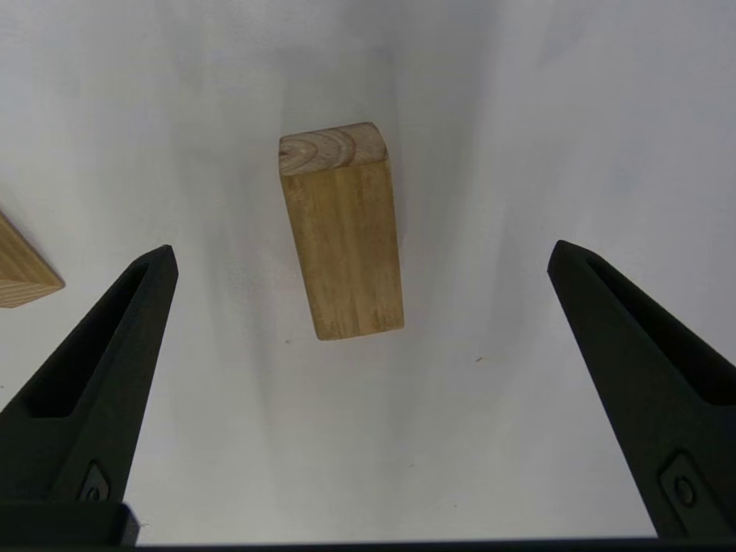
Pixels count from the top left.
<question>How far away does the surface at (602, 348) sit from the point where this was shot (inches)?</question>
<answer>The distance from the camera to the surface at (602, 348) is 4.2 inches.</answer>
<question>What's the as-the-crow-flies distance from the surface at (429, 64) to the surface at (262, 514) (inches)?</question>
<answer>From the surface at (429, 64) to the surface at (262, 514) it is 10.1 inches.</answer>
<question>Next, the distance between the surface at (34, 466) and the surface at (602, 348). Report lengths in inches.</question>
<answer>Taking depth into account, the surface at (34, 466) and the surface at (602, 348) are 4.1 inches apart.</answer>
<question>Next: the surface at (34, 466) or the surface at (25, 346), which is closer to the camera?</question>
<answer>For the surface at (34, 466) versus the surface at (25, 346), closer to the camera is the surface at (34, 466).</answer>
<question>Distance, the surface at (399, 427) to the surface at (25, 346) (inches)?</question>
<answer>The 3D distance between the surface at (399, 427) and the surface at (25, 346) comes to 6.7 inches.</answer>
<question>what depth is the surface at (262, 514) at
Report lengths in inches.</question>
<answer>The estimated depth of the surface at (262, 514) from the camera is 11.1 inches.</answer>
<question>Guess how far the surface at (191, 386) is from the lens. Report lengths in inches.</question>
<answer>The surface at (191, 386) appears at a camera distance of 8.4 inches.</answer>
